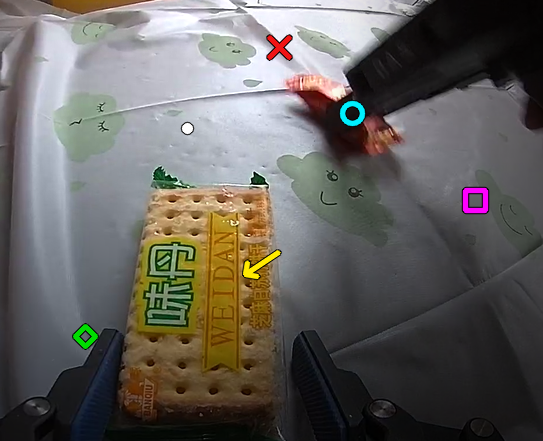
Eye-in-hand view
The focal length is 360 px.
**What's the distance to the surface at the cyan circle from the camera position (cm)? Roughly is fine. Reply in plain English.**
The z-distance from the camera to the surface at the cyan circle is 19 centimetres.

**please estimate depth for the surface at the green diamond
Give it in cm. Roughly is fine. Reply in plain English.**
From where the picture was taken, the surface at the green diamond is about 11 centimetres away.

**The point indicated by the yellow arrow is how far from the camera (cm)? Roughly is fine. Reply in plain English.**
The estimated depth of the point indicated by the yellow arrow from the camera is 12 centimetres.

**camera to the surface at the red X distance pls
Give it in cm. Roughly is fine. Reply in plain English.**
Seen from the camera, the surface at the red X lies at a depth of 28 centimetres.

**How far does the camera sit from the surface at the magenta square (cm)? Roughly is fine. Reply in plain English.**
The distance between the lens and the surface at the magenta square is 19 centimetres.

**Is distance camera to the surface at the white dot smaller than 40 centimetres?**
Yes.

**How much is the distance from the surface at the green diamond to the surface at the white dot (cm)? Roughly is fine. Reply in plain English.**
From the surface at the green diamond to the surface at the white dot it is 13 centimetres.

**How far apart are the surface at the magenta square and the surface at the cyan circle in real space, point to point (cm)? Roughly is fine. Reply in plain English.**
The estimated distance from the surface at the cyan circle to the surface at the magenta square is 9 centimetres.

